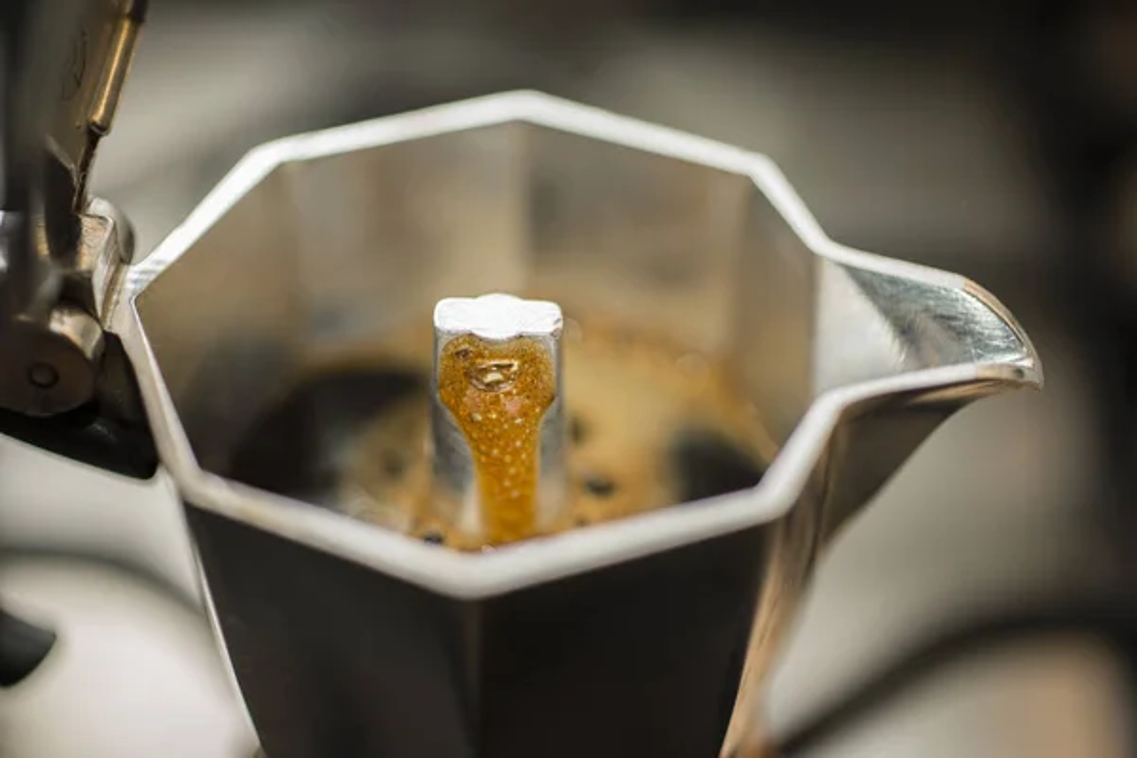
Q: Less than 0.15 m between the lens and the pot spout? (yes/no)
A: No.
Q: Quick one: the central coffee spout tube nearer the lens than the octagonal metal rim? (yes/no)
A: No.
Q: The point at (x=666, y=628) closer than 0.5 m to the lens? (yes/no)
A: Yes.
